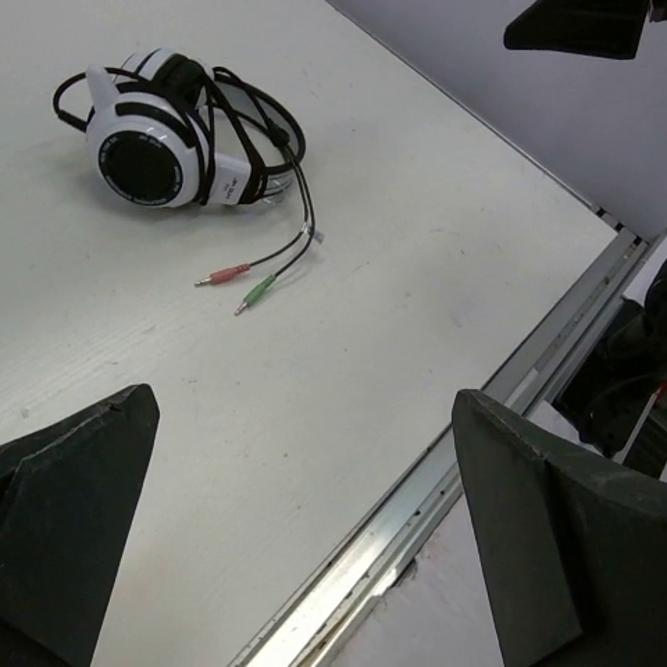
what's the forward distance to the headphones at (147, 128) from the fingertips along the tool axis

around 29.3 cm

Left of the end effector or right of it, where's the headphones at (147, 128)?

left

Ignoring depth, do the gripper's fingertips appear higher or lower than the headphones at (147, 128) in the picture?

lower

